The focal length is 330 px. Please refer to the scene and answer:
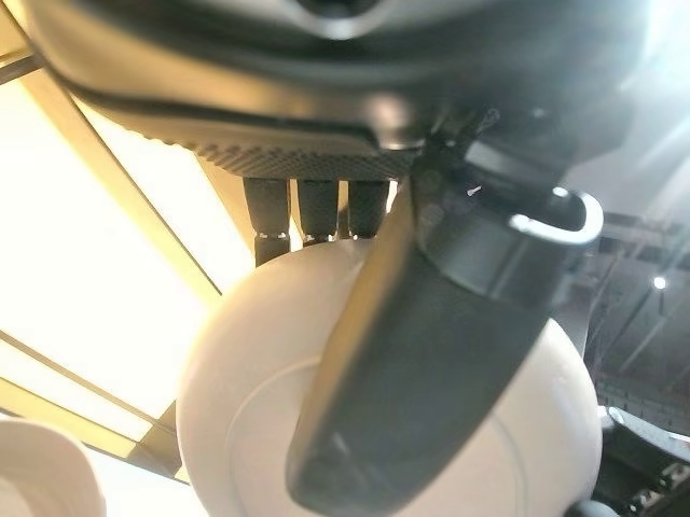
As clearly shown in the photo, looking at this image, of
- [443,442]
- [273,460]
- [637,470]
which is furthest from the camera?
[637,470]

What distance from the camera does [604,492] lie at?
0.471ft

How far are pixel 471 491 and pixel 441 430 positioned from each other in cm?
5.3

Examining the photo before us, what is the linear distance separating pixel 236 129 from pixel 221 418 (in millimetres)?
82

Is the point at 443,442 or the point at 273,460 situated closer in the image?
the point at 443,442

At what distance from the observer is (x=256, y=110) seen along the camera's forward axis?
0.055 meters

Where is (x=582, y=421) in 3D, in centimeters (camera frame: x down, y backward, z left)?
(4.8, -10.4, -7.1)

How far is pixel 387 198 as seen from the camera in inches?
4.41

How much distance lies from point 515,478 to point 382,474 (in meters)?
0.058

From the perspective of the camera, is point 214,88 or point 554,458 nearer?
point 214,88

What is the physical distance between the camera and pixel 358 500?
0.080 m

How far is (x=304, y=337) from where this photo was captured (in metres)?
0.088

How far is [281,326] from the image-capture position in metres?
0.090

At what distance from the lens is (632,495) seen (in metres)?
0.140

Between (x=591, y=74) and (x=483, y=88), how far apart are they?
1.4 cm

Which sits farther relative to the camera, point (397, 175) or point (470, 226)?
point (397, 175)

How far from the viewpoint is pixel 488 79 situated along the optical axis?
0.162 ft

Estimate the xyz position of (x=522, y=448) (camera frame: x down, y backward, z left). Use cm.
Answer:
(5.5, -10.1, -5.1)

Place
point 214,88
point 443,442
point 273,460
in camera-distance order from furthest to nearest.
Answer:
point 273,460 > point 443,442 > point 214,88

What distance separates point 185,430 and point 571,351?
124mm

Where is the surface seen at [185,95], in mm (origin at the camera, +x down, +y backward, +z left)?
(-28, -52, 27)

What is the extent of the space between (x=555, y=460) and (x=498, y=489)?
0.020 meters

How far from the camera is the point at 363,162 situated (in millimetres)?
76
